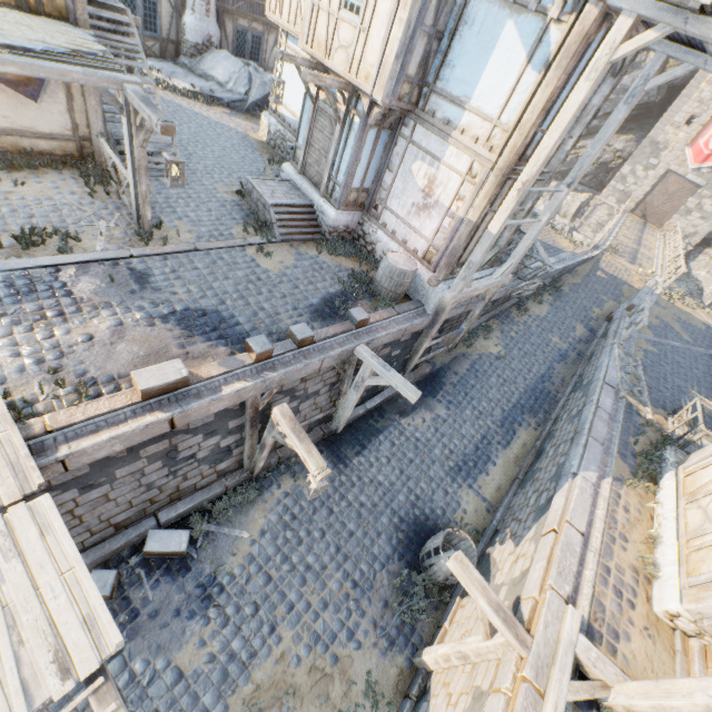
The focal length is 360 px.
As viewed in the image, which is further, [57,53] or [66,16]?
[66,16]

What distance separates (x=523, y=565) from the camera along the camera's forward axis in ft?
22.6

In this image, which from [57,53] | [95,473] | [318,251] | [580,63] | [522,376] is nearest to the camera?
[95,473]

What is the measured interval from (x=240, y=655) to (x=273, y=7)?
18.6 meters

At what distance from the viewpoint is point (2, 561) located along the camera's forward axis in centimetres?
379

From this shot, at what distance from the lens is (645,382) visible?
1178 cm

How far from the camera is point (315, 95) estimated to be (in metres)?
10.1

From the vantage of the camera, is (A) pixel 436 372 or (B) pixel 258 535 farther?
(A) pixel 436 372

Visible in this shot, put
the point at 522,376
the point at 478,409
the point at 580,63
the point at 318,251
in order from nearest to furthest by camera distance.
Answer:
the point at 580,63, the point at 318,251, the point at 478,409, the point at 522,376

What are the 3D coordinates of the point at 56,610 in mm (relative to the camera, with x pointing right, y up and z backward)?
(-3096, -2625, -3676)

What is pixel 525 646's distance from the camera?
5.02m

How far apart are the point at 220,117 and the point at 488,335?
15081 mm

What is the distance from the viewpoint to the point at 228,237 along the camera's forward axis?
31.8ft

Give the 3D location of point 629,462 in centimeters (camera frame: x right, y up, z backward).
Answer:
(667, -260, -870)

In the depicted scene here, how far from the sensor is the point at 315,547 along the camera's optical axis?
8195mm

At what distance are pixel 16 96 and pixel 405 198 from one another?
9512 millimetres

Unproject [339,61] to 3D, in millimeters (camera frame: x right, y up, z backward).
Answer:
(-410, 7471, -9039)

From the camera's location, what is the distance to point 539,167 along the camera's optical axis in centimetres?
725

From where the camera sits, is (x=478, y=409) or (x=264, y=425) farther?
(x=478, y=409)

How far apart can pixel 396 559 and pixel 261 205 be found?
10.3 m

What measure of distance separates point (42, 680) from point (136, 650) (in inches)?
141

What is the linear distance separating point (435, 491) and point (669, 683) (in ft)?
19.6

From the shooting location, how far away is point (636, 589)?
20.9ft
